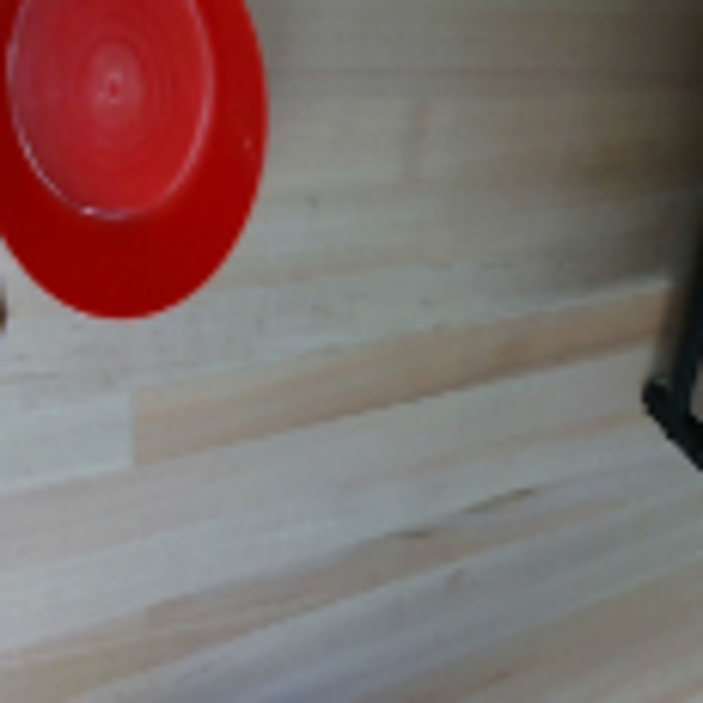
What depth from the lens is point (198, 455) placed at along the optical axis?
38.7cm

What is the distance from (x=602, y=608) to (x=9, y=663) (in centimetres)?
43.6

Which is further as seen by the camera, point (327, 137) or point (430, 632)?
point (430, 632)

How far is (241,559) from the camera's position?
16.67 inches

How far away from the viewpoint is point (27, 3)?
0.285m

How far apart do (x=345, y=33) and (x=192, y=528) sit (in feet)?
0.669

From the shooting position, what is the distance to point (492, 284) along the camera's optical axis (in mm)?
434

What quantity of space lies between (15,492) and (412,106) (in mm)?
231

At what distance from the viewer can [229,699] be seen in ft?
1.511

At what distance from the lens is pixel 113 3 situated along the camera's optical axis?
297 millimetres

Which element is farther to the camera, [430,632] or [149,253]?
[430,632]

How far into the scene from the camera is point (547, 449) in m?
0.507

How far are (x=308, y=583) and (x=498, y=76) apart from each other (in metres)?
0.243

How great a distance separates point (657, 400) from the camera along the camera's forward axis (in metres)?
0.526

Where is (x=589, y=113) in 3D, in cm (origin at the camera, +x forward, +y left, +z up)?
(42.2, -13.3, 10.0)

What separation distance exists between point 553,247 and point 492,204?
0.178 feet

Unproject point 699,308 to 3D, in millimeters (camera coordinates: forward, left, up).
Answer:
(503, -233, 21)

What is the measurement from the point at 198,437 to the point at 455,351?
153 mm

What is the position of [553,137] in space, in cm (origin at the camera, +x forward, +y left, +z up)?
(41.6, -11.2, 8.9)

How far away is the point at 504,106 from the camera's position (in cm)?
39.5

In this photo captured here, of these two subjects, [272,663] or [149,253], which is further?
[272,663]
